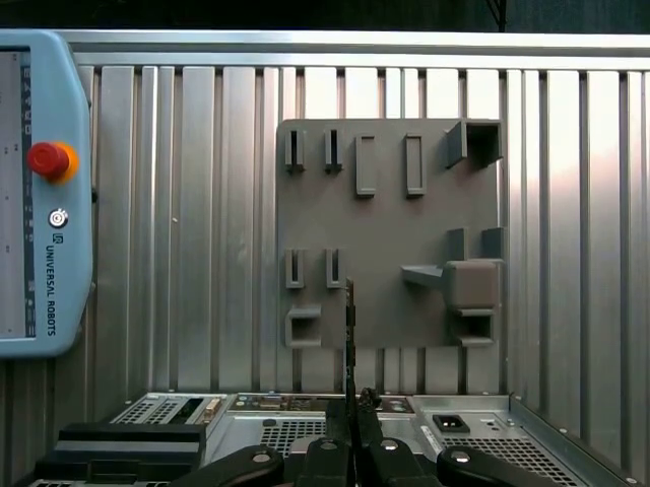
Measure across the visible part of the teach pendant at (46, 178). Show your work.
Physical span ≈ 29.0 cm
Endpoints: (46, 30), (46, 356)
Span in the image = 356 - 30 = 326 px
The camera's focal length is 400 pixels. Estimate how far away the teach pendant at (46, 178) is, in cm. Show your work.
Depth = focal length × physical span / span in the image = 400 × 29.0 / 326 = 35.6 cm
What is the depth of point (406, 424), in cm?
31.1
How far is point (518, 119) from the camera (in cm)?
38.9
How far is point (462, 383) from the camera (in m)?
0.39
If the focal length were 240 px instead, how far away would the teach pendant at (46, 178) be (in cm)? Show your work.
Depth = focal length × physical span / span in the image = 240 × 29.0 / 326 = 21.3 cm
